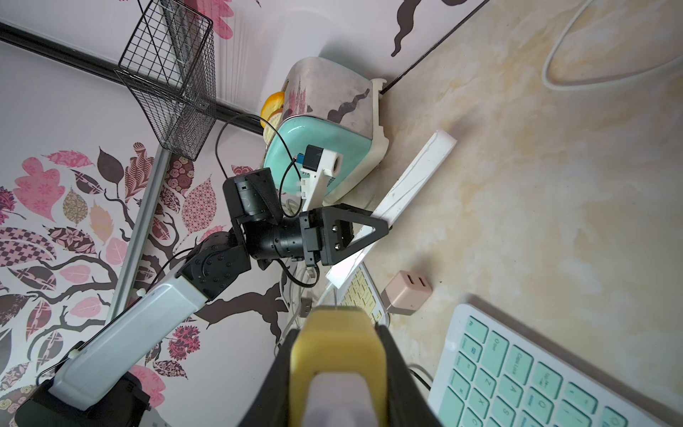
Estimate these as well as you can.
Prompt: Checking: how far is the surface at (x=451, y=347) from my camera right now?
Response: 237 mm.

Prompt: How distant is the surface at (x=269, y=316) from the yellow plug at pixel (x=333, y=344)?
Response: They're about 809 mm apart.

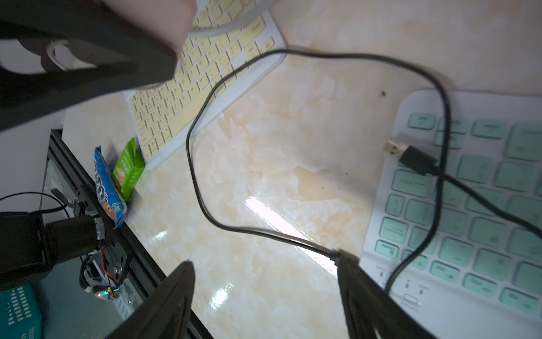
Prompt: Checking: how far is the surface at (x=50, y=227) from my camera right now?
Response: 284 mm.

Prompt: How distant is the marble-look tabletop at pixel (x=278, y=176) from the mint keyboard at pixel (x=483, y=229)?
Response: They're about 145 mm apart.

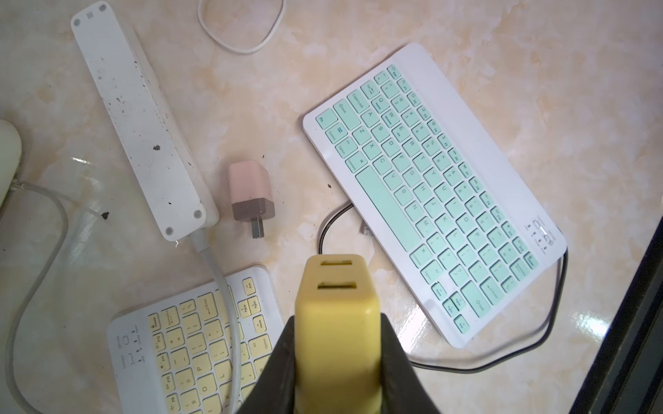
Prompt: Checking: how far is the power strip at pixel (x=143, y=118) from my camera right now?
Response: 205 mm.

Prompt: How distant is the yellow adapter at pixel (x=337, y=286) from the surface at (x=162, y=281)?
Response: They're about 220 mm apart.

